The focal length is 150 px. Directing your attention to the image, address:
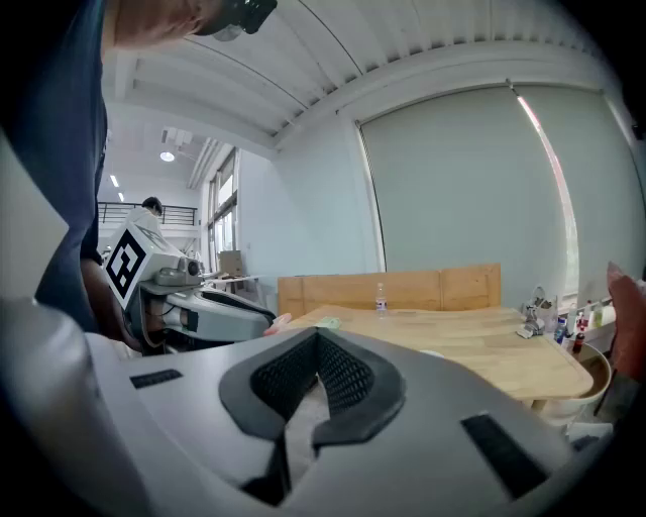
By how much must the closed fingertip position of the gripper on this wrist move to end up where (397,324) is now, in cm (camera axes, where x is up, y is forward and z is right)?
(-34.2, 67.4, 43.1)

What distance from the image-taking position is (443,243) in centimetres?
103.0

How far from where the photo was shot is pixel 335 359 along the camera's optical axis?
3.32 inches

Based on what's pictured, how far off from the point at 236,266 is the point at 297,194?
1.614 m

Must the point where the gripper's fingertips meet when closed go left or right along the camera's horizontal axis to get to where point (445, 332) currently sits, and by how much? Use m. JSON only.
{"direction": "right", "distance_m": 0.600}

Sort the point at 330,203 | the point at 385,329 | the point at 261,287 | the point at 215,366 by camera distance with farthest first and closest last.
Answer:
the point at 261,287, the point at 330,203, the point at 385,329, the point at 215,366

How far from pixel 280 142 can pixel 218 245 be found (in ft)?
12.900

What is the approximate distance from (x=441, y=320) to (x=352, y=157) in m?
1.473

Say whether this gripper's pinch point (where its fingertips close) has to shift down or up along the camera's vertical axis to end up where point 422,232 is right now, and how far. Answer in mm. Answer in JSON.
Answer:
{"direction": "up", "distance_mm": 240}

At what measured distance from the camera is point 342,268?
53.87 inches

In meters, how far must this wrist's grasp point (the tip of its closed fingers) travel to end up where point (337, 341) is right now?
0.025

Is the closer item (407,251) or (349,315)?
(349,315)

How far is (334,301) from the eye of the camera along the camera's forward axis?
4.368ft

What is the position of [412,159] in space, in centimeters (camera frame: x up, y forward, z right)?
(86.6, 112.2, 80.1)

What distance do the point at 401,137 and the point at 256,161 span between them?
7.458 ft

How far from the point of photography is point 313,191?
1.562 meters

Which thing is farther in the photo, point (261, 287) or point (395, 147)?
point (261, 287)

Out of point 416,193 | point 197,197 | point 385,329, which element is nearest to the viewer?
point 385,329

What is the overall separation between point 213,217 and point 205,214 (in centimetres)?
92.2

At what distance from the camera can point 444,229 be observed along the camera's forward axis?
1020 mm

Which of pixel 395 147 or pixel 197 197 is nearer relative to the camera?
pixel 395 147

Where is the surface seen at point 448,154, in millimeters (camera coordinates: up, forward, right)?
(858, 940, 1072)

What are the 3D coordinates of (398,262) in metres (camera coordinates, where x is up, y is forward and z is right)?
(-0.056, 1.236, 0.647)

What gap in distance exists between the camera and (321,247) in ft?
4.943

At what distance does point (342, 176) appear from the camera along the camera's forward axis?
135.3 cm

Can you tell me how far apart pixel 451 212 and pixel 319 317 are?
4.327ft

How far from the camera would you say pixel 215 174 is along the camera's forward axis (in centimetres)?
492.6
